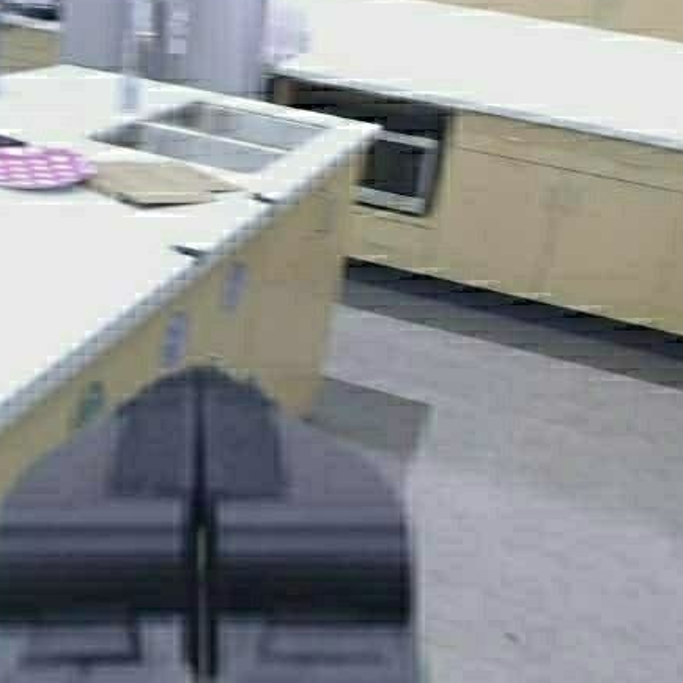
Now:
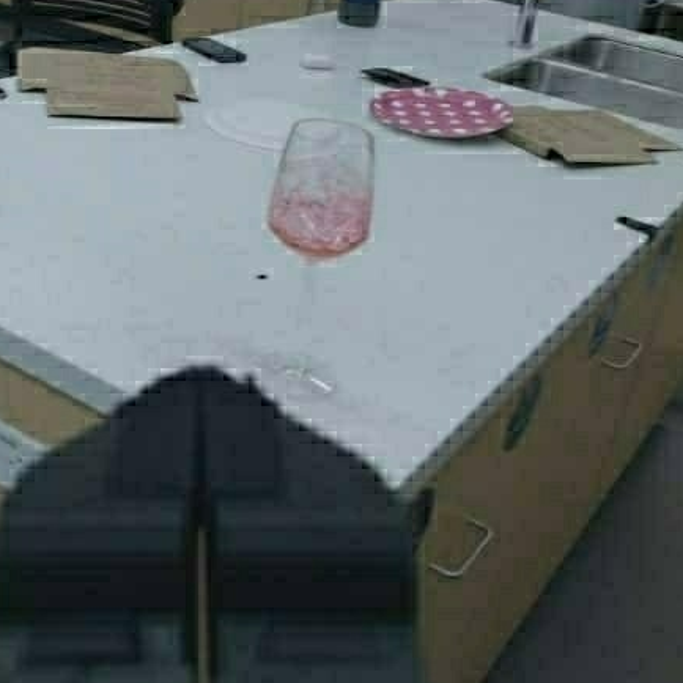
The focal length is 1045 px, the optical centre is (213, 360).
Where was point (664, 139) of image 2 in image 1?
[227, 181]
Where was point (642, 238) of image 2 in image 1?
[189, 261]
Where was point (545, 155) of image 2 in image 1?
[121, 199]
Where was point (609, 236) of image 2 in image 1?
[157, 260]
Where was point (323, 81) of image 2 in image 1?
out of view
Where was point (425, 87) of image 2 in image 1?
[21, 146]
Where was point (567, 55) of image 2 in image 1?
[177, 118]
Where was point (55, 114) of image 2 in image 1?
out of view
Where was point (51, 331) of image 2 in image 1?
out of view
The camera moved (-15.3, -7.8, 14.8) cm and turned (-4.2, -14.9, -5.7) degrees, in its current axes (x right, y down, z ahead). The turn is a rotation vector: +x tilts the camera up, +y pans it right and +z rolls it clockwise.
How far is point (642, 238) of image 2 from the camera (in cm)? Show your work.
Match in image 1: (189, 261)
Lens distortion: small
Without the rotation = (189, 261) rotated by (4.2, 14.9, 5.7) degrees = (481, 191)
Shift in x = 481 - 642 = -161 px
Pixels from centre = 481 - 213 = 268 px
Depth = (focal length * move right - pixels from centre * move ahead) / shift = (1045 * (-15.3) - 268 * 14.8) / (-161) = (-15988.5 - 3966.4) / (-161) = -19954.9 / (-161) = 123.9 cm
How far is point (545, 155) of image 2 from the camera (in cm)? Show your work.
Match in image 1: (121, 199)
Lens distortion: small
Without the rotation = (121, 199) rotated by (4.2, 14.9, 5.7) degrees = (416, 122)
Shift in x = 416 - 545 = -129 px
Pixels from centre = 416 - 213 = 203 px
Depth = (focal length * move right - pixels from centre * move ahead) / shift = (1045 * (-15.3) - 203 * 14.8) / (-129) = (-15988.5 - 3004.4) / (-129) = -18992.9 / (-129) = 147.2 cm
